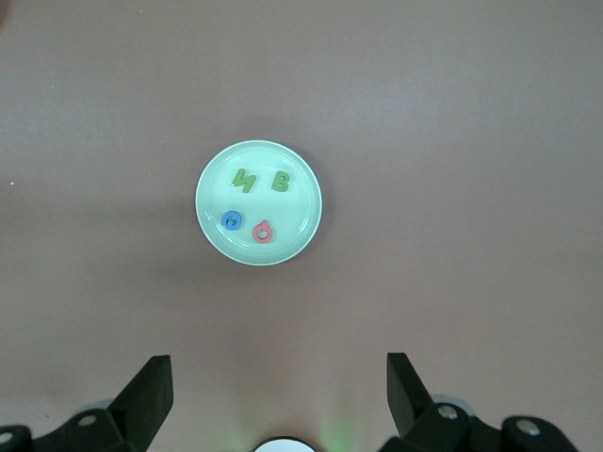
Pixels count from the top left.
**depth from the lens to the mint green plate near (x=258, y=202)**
591 millimetres.

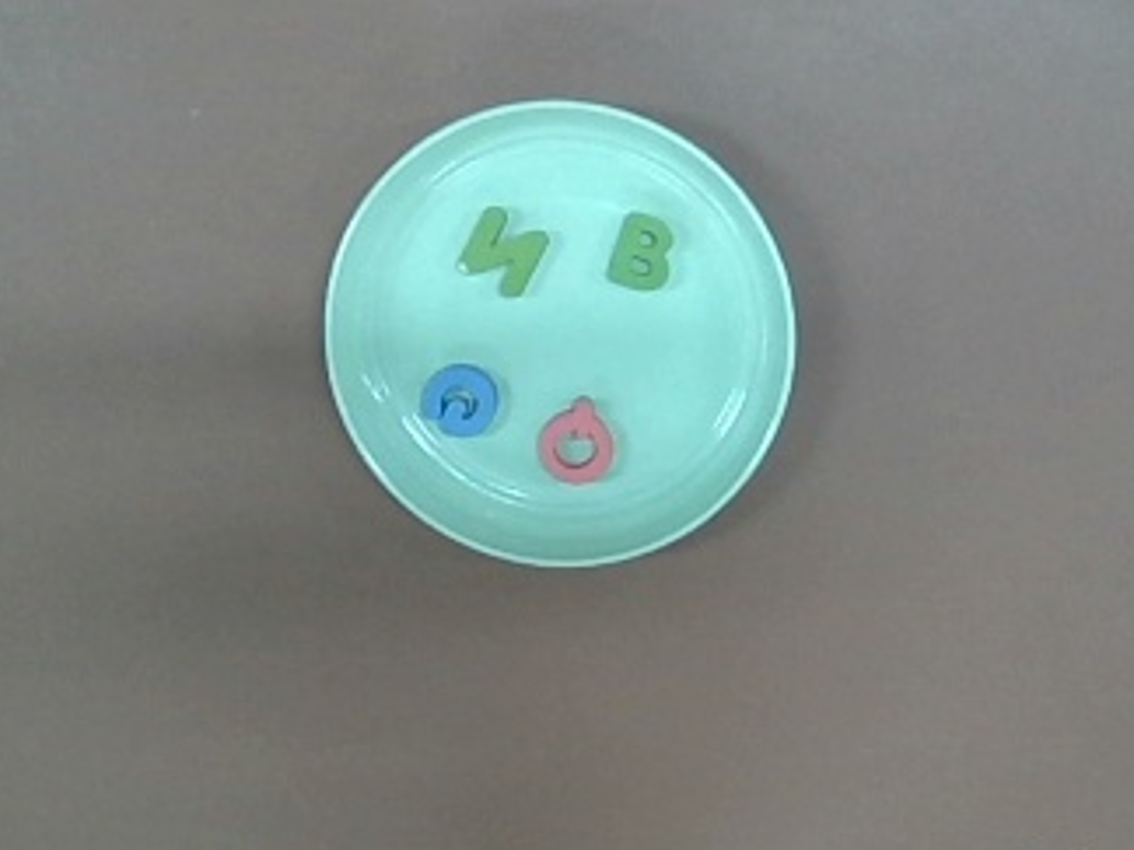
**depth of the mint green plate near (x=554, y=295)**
587 millimetres.

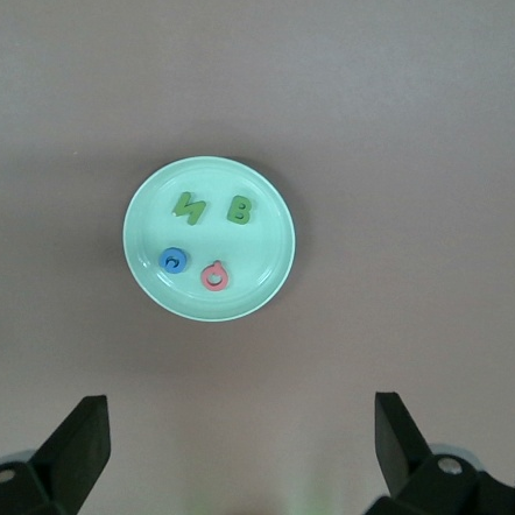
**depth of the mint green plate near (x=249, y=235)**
539 millimetres.

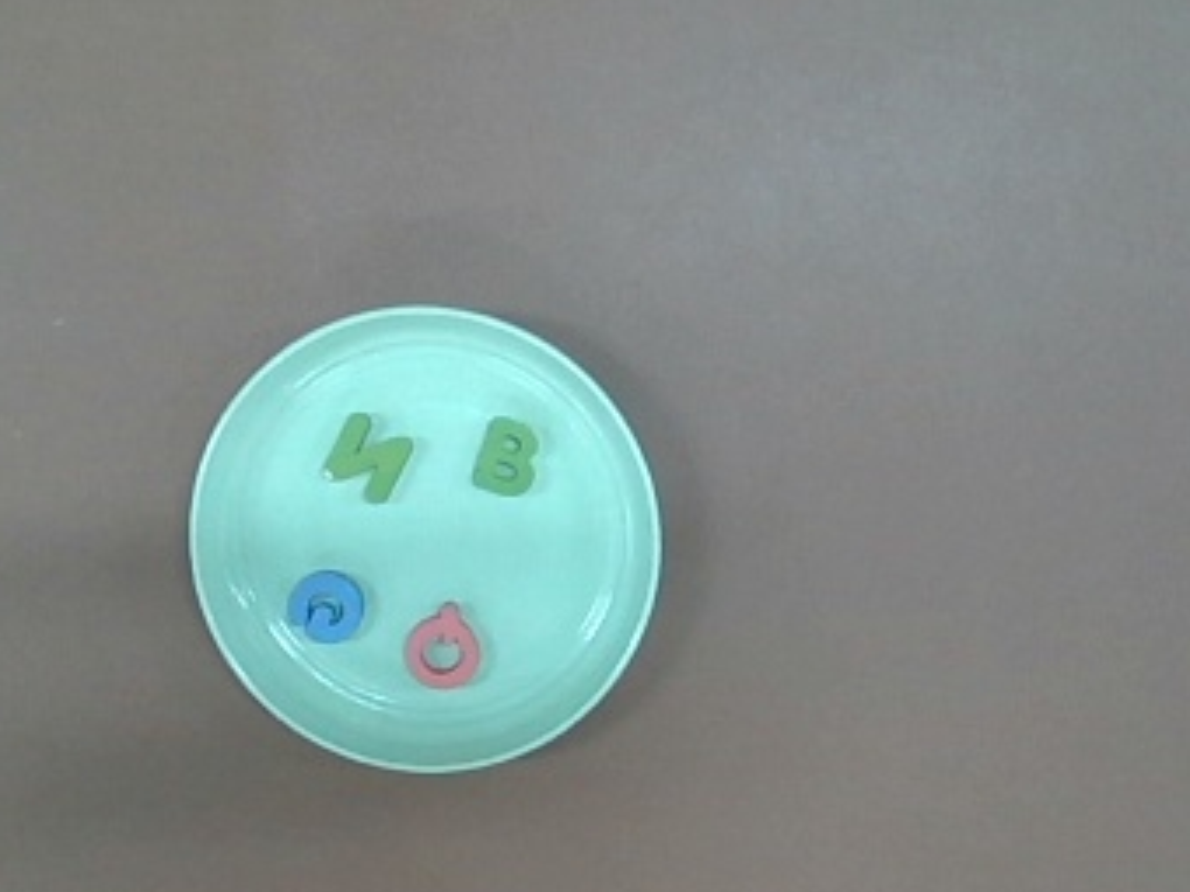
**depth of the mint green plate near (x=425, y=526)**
589 millimetres.

